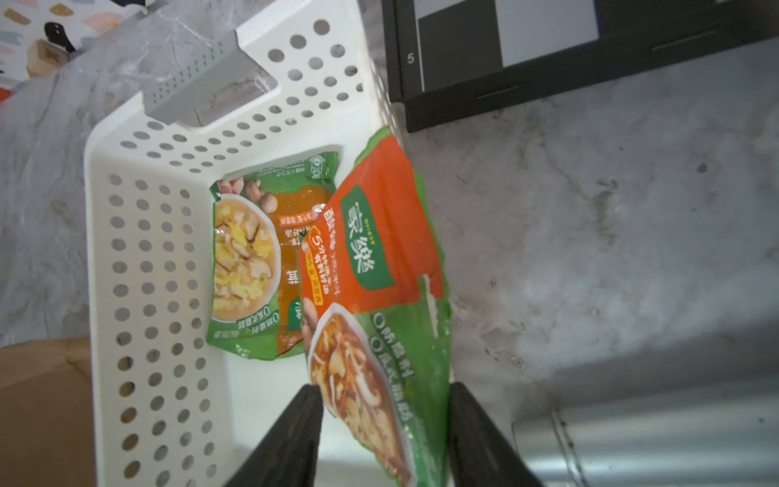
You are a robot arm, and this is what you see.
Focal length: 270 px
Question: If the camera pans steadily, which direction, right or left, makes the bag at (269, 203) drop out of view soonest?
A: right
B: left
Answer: A: right

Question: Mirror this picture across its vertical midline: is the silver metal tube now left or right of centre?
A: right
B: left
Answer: B: left

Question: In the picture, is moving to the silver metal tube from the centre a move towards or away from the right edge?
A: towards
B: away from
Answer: A: towards

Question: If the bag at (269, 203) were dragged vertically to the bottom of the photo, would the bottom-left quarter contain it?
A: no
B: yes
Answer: B: yes

